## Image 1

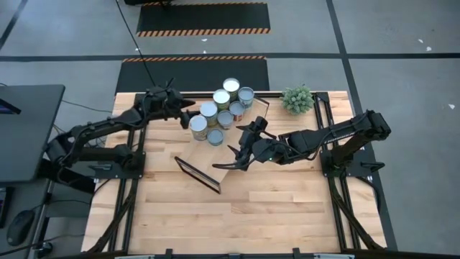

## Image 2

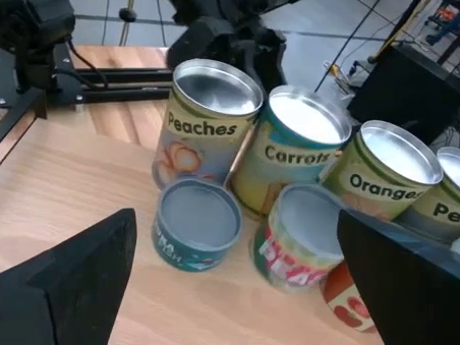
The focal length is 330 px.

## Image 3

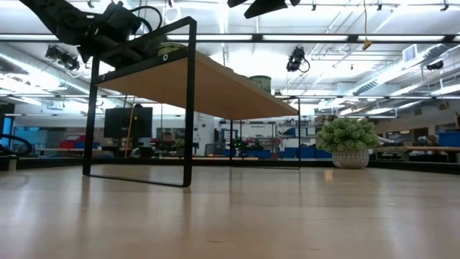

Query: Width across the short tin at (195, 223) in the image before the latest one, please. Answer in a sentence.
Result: I'd put it at 2.4 inches.
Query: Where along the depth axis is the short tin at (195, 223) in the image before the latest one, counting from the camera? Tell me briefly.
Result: 9.2 inches from the camera.
